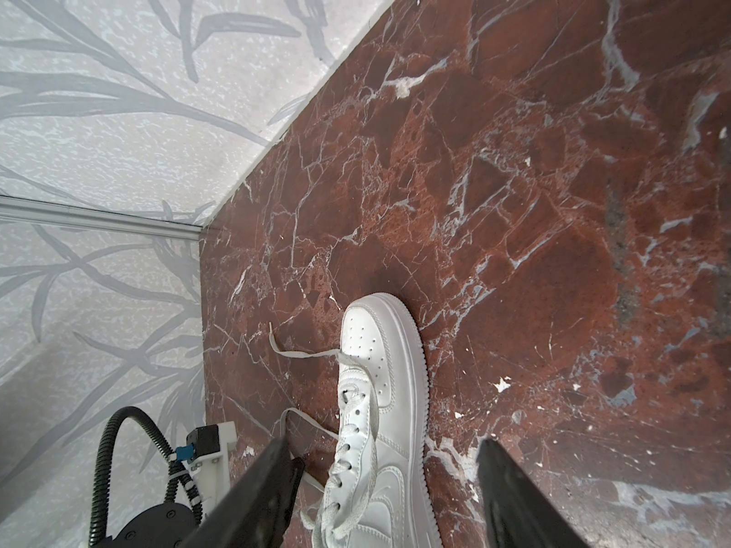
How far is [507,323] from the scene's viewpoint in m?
0.241

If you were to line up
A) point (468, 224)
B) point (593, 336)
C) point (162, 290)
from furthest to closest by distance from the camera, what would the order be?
point (162, 290), point (468, 224), point (593, 336)

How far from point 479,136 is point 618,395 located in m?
0.211

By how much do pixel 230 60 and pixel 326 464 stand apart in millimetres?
526

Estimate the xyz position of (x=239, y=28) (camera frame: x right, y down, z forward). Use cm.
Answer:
(-16.1, -29.3, 40.5)

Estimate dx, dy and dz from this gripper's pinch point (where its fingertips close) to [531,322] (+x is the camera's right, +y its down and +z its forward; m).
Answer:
(0.122, -0.017, 0.135)

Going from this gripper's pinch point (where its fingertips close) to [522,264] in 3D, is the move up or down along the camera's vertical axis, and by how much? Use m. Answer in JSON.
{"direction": "up", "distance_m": 0.058}

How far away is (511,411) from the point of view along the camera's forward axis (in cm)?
23.5

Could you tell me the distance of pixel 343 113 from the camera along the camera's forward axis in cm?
40.7

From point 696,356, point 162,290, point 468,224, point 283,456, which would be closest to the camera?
point 283,456

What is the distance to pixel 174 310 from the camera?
2.596 ft

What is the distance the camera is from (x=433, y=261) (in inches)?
11.63

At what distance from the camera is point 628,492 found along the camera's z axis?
18.2 cm

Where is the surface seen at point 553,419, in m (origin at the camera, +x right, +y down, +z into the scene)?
(0.135, 0.098, 0.214)

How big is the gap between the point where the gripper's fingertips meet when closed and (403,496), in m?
0.198

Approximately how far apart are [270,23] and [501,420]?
0.497m

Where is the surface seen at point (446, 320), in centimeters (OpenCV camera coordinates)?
(7.5, 4.0, 28.2)

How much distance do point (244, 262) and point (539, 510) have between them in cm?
60.9

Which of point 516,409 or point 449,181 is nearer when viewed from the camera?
point 516,409

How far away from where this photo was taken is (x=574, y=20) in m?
0.218

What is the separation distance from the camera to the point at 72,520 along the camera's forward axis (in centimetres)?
59.2

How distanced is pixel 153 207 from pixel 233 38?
1.564 feet

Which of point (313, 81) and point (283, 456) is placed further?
point (313, 81)

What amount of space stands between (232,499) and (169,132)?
2.055 feet

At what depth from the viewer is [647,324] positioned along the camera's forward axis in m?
0.180

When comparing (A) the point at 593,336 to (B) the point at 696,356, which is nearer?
(B) the point at 696,356

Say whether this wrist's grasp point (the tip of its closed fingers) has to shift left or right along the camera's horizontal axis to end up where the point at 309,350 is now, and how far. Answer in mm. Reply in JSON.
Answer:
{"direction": "left", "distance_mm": 82}
